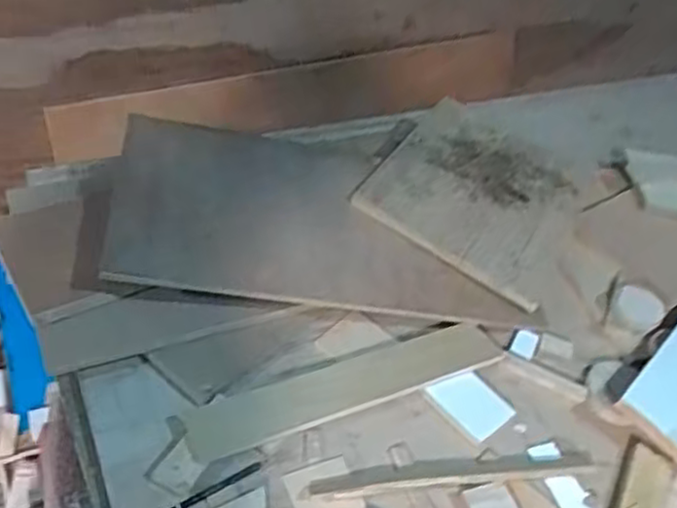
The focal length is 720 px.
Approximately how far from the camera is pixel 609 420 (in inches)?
33.34

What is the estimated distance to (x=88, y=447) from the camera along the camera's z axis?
0.775 metres

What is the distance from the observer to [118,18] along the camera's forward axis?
139.7 centimetres

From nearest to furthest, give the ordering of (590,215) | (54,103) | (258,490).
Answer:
(258,490)
(590,215)
(54,103)

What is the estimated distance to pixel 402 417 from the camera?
31.68 inches

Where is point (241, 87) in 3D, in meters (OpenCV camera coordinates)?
(-0.231, -0.398, 1.710)

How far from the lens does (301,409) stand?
77.8cm

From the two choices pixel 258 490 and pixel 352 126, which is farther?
pixel 352 126

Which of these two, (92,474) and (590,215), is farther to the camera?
(590,215)

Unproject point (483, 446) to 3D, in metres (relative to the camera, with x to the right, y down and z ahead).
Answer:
(0.161, 0.213, 0.795)

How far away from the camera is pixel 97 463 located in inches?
29.48

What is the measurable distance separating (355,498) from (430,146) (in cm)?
53.7

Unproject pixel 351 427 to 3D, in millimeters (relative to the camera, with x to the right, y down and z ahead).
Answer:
(14, 190, 785)

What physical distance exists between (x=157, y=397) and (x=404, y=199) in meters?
0.405

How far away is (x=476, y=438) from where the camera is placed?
31.56 inches

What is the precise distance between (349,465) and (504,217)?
1.399ft

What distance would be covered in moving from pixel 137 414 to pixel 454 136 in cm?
62.6

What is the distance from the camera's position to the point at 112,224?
3.003 ft

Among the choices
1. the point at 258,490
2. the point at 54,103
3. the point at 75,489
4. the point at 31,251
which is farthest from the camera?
the point at 54,103

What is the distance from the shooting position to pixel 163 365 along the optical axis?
2.704 ft

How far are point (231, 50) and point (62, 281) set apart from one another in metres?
0.844

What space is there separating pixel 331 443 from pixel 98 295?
316 millimetres

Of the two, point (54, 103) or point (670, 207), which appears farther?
point (54, 103)
